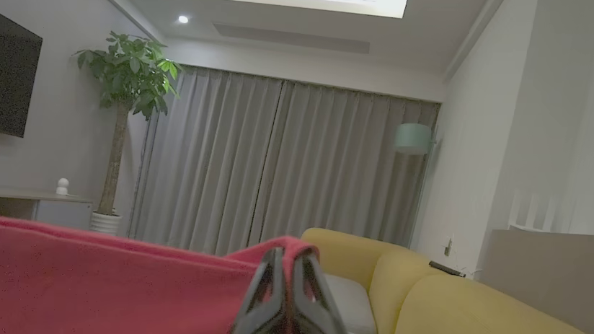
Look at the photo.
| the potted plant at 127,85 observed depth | 3.10 m. |
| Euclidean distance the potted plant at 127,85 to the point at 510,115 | 2.83 m. |
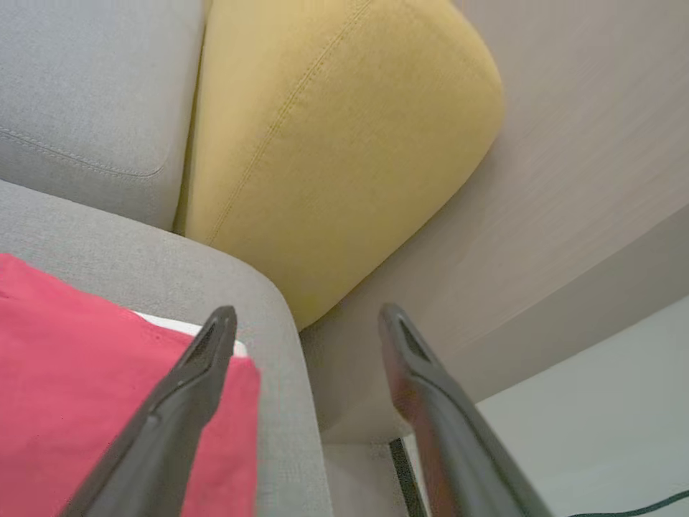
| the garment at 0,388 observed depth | 0.14 m. |
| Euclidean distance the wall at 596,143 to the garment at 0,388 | 0.56 m. |
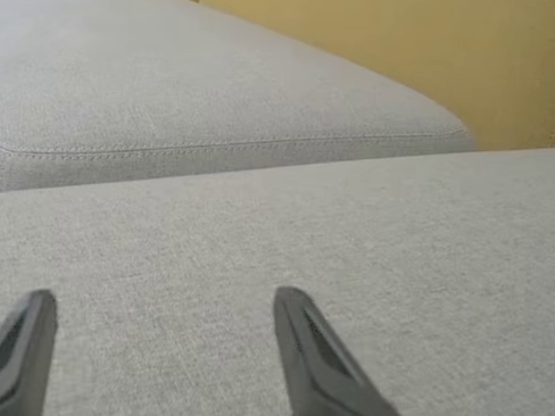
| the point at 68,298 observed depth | 0.19 m. |
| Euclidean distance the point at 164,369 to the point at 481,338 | 0.11 m. |
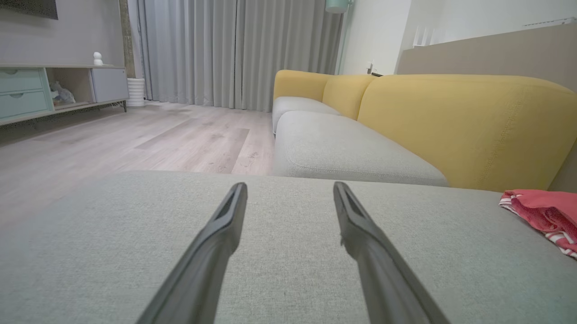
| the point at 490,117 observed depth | 0.66 m. |
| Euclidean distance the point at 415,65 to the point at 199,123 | 2.07 m. |
